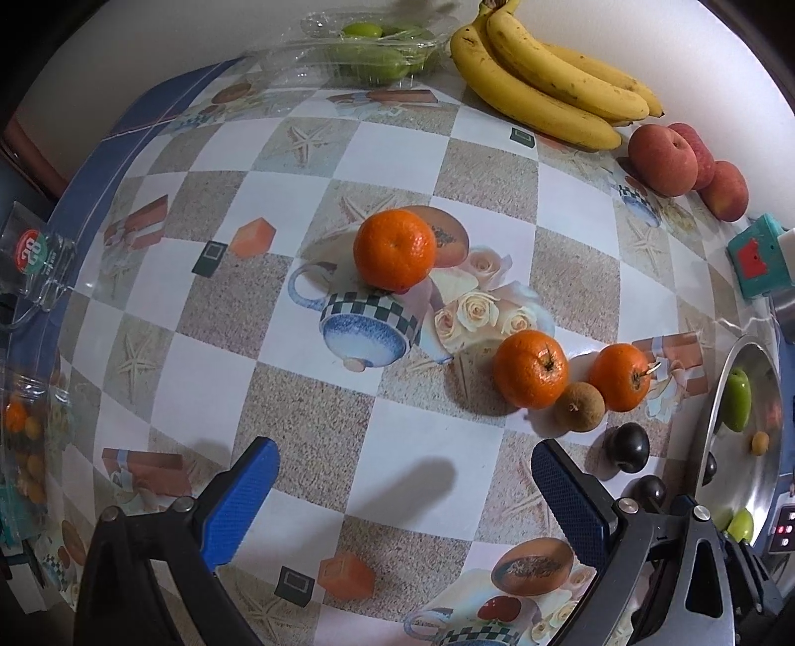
How much distance lies between the small brown fruit seen at 581,404 and the orange seen at 396,243, point to point?
Answer:
11.5cm.
what is distance of the small brown fruit seen at 581,404 to the camera
Answer:
12.7cm.
The orange seen at 396,243: how wide?
Answer:
3.8cm.
